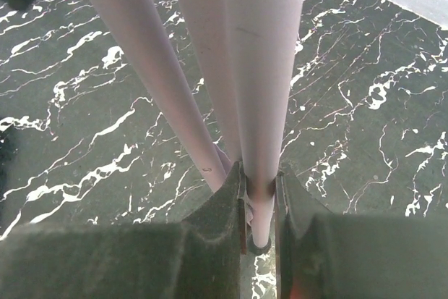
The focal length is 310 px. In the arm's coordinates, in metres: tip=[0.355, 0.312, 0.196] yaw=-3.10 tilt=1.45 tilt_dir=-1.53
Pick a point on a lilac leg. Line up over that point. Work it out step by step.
Lilac leg: pixel (250, 60)
Spot straight below the gripper: (263, 168)
Gap right in the image ≈ -0.005 m
Gap up in the image ≈ -0.004 m
Image right, in the arm's axes = (cos(yaw), sin(yaw)) = (cos(-3.10), sin(-3.10)) = (-0.999, -0.042)
Image up, in the arm's axes = (-sin(yaw), cos(yaw)) = (0.042, -0.999)
Move = gap right × image right + gap up × image up = -0.005 × (-0.999, -0.042) + (-0.004) × (0.042, -0.999) = (0.005, 0.004) m
New position = tip + move = (0.355, 0.312) + (0.005, 0.004) = (0.360, 0.316) m
Length of the move = √(0.005² + 0.004²) = 0.006 m
Lined up before moving (within 0.02 m)? 0.006 < 0.02, so yes
